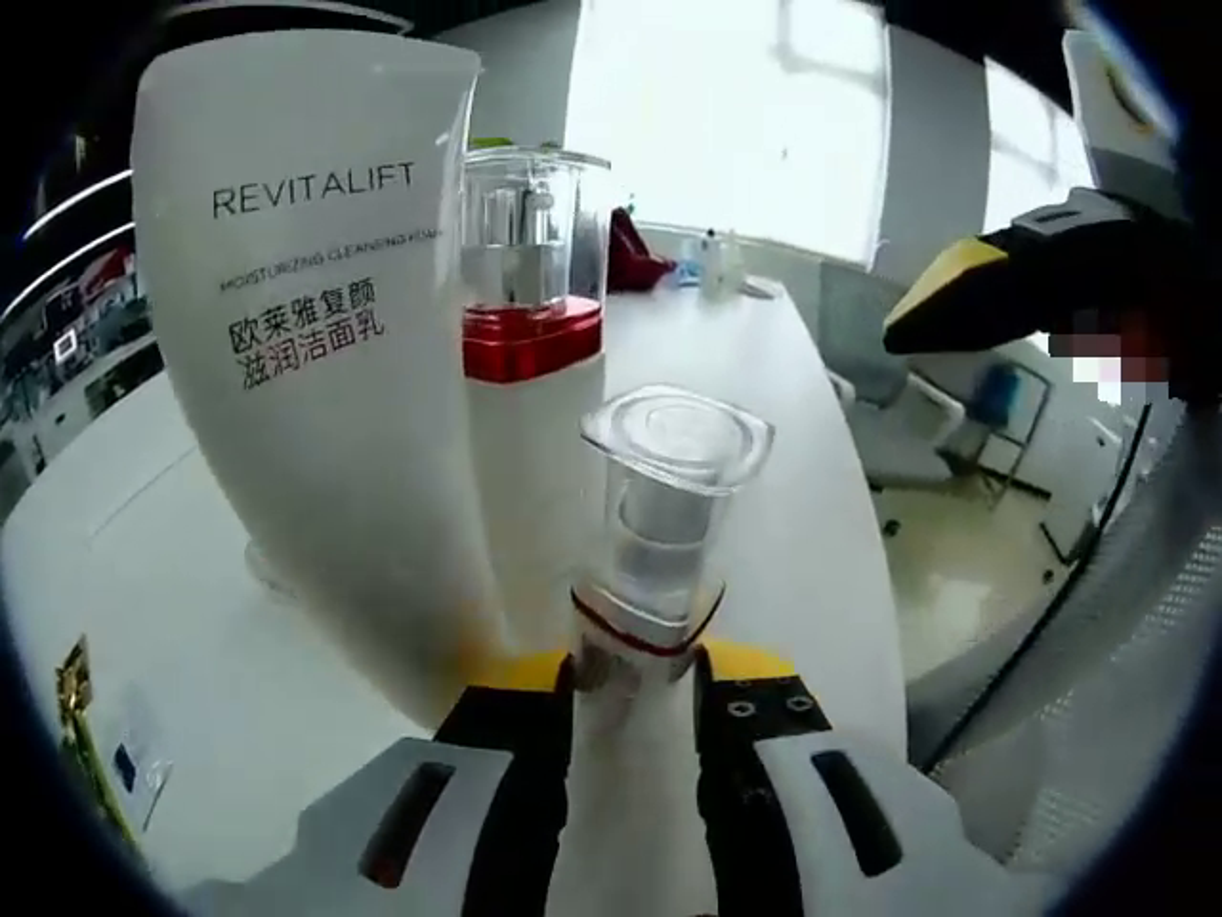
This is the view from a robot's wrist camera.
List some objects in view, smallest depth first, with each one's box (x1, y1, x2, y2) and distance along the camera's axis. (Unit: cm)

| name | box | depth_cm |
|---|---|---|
| red and white bottle | [462, 147, 611, 651] | 7.6 |
| clear plastic bottle | [699, 229, 724, 298] | 93.9 |
| gray office chair | [815, 262, 966, 491] | 126.1 |

